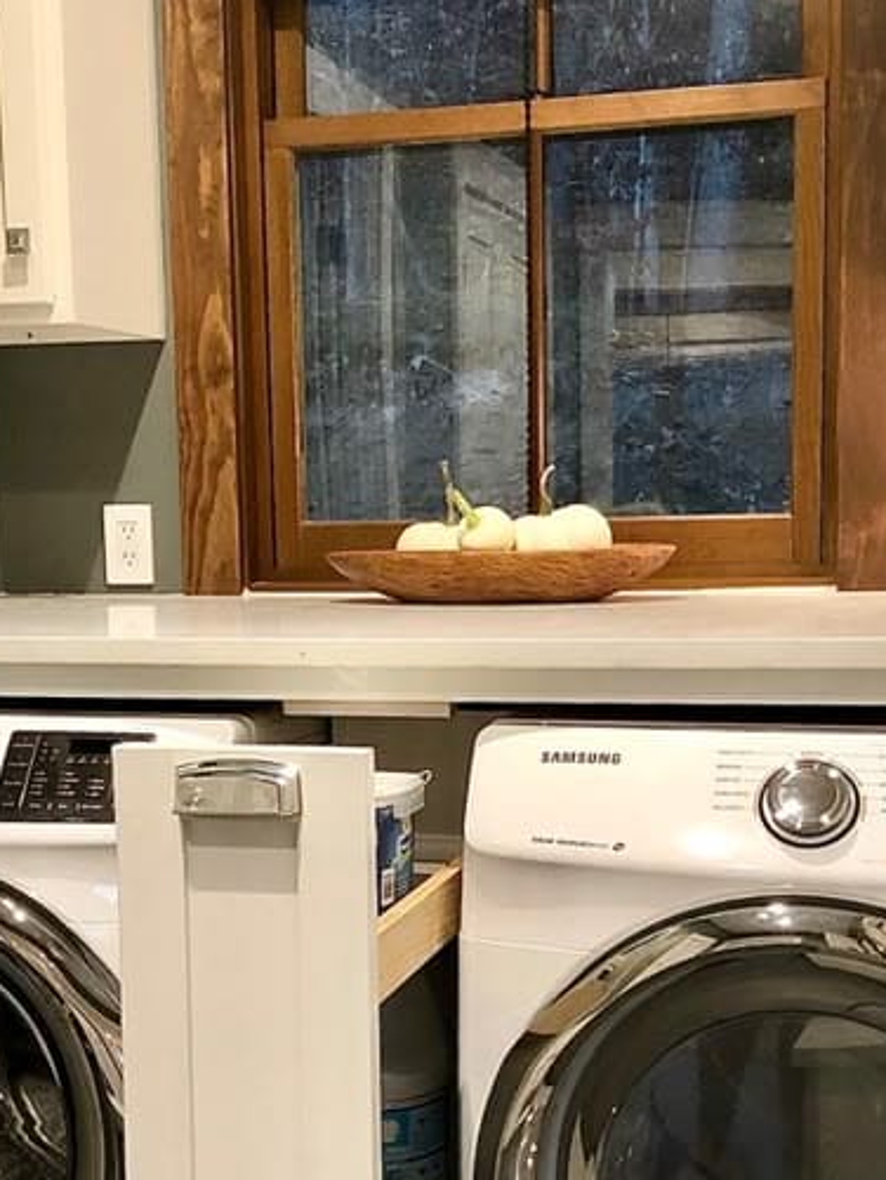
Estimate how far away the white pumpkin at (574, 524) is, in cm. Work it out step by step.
Edges: (535, 530), (611, 526)
Actual size ≈ 9.4 cm
Size in pixels = √((611 − 535)² + (530 − 526)²) = 76 px
Focal length ≈ 1790 px
Depth = focal length × actual size ÷ size in pixels = 1790 × 9.4 ÷ 76 = 221.4 cm
